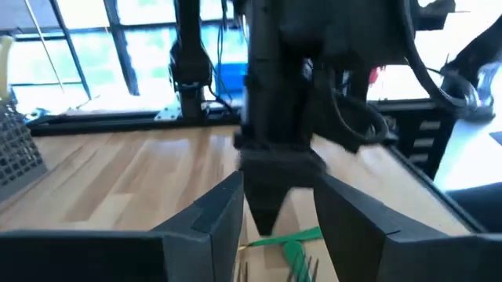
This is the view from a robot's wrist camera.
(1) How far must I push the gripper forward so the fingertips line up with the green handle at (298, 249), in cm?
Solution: 11 cm.
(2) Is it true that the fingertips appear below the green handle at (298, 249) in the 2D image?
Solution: No.
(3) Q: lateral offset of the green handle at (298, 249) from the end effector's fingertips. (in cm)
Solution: Right: 4 cm.
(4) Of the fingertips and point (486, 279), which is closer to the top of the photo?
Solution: The fingertips.
